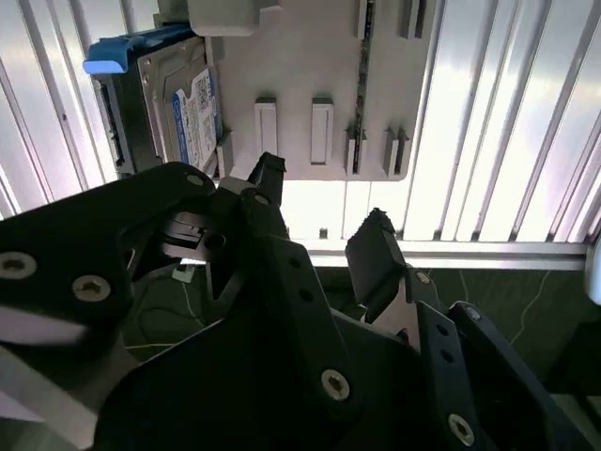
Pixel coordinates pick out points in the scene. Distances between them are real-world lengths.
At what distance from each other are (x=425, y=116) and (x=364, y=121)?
2.16 inches

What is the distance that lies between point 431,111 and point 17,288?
0.33 metres

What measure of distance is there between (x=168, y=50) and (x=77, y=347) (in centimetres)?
17.5

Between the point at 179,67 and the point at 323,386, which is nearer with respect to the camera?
the point at 323,386

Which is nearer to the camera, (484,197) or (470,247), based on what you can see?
(484,197)

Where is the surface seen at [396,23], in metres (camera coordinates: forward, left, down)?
(0.280, -0.074, -0.152)

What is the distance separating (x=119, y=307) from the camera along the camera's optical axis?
0.06 m

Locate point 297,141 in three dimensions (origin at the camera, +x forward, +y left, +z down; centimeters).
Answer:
(33.0, 0.1, -7.3)

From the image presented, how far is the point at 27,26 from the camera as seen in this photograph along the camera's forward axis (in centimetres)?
29.4

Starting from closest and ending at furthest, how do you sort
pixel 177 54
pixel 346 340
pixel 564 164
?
1. pixel 346 340
2. pixel 177 54
3. pixel 564 164

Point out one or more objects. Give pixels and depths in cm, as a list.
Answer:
- holder (309, 85): 30.5 cm
- disk (178, 103): 20.9 cm

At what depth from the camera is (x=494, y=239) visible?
0.39 m

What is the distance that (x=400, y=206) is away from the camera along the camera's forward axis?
374 mm

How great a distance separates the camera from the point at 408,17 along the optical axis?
0.26m

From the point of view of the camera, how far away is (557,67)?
0.987 ft

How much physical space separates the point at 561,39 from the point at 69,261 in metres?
0.37

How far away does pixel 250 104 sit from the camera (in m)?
0.31

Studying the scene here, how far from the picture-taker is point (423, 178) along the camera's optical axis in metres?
0.36
